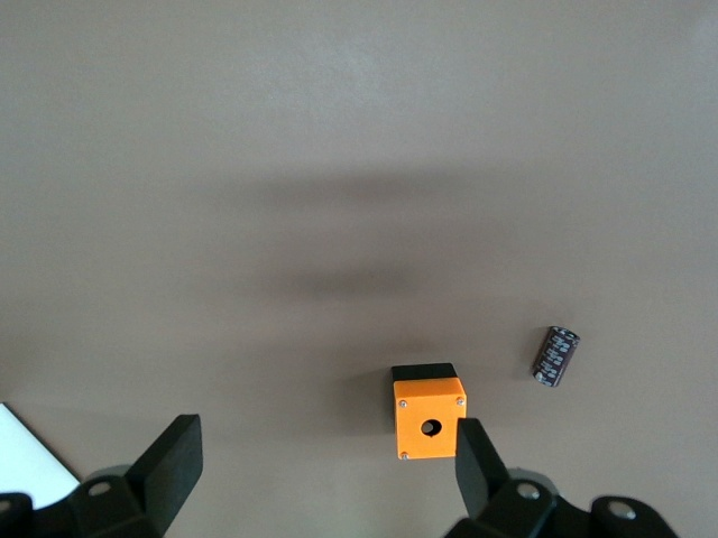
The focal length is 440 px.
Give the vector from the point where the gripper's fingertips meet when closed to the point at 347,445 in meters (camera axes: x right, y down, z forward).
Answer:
(-0.007, 0.156, 0.370)

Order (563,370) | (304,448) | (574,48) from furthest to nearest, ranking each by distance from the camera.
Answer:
(304,448), (563,370), (574,48)

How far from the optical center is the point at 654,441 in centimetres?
54.1

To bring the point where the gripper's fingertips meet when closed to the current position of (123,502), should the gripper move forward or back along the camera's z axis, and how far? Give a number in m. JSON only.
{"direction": "back", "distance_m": 0.061}

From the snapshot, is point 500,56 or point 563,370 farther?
point 563,370

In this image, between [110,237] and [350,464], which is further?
[350,464]

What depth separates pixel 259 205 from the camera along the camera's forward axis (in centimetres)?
43.7

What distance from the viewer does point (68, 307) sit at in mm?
468

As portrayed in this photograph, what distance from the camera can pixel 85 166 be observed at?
1.383ft

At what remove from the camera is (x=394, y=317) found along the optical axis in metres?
0.48

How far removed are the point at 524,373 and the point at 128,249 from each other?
0.46 meters

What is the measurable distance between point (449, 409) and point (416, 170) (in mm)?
245

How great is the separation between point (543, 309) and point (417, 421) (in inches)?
7.30

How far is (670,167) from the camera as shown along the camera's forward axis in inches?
17.02

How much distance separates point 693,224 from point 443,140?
0.928ft

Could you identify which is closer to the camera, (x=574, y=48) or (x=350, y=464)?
(x=574, y=48)

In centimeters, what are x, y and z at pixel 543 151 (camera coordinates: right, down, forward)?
(17.9, -11.7, 42.5)

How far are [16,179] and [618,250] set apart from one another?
24.39 inches

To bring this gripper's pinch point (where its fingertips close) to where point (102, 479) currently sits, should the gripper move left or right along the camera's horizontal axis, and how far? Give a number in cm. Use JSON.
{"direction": "left", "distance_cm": 5.8}

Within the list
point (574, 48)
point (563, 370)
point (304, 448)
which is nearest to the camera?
point (574, 48)

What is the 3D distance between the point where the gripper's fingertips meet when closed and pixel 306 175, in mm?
309

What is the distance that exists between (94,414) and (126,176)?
291 millimetres

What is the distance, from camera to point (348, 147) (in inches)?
16.56

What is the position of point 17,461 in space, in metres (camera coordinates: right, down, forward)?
(-0.391, 0.216, 0.489)

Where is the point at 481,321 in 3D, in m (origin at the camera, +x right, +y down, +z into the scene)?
(0.133, 0.056, 0.483)

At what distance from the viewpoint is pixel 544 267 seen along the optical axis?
464mm

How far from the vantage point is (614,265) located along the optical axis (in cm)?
46.5
